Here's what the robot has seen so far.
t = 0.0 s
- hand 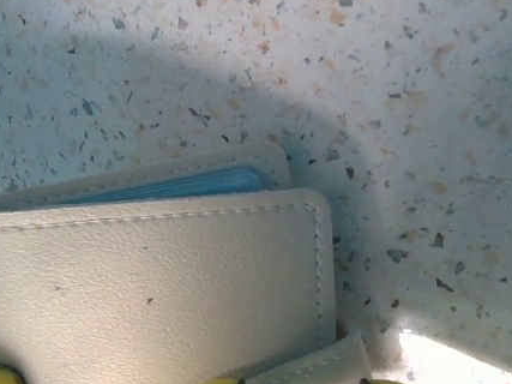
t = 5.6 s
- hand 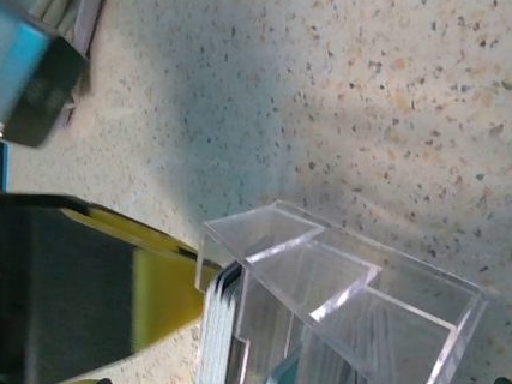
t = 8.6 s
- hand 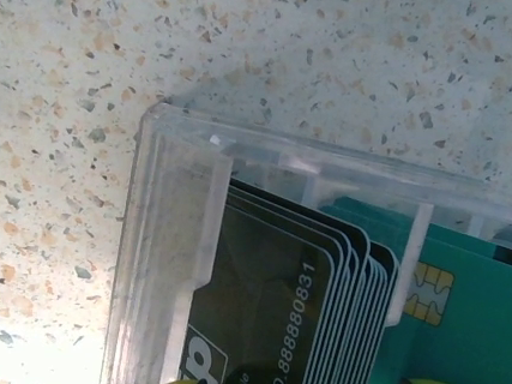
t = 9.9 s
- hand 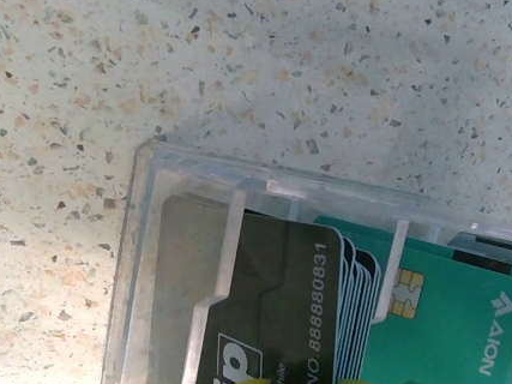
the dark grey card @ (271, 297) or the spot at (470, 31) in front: The dark grey card @ (271, 297)
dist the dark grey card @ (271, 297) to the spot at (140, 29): 7.8 centimeters
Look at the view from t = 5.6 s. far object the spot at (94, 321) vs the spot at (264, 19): The spot at (264, 19)
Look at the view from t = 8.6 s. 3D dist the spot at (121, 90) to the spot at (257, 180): 3.9 centimeters
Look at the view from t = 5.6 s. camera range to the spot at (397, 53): 14.8 centimeters
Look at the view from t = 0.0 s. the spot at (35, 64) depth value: 15.1 centimeters
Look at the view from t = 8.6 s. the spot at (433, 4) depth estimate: 11.9 centimeters
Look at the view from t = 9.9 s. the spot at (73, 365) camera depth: 13.0 centimeters
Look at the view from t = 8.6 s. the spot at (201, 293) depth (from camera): 9.7 centimeters
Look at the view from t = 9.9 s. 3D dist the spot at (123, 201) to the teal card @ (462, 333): 9.1 centimeters
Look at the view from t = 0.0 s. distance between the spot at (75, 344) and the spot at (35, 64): 9.3 centimeters
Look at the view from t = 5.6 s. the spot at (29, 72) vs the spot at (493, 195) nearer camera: The spot at (493, 195)
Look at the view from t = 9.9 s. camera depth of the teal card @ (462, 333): 9.9 centimeters
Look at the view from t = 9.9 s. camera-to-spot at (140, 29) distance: 12.4 centimeters
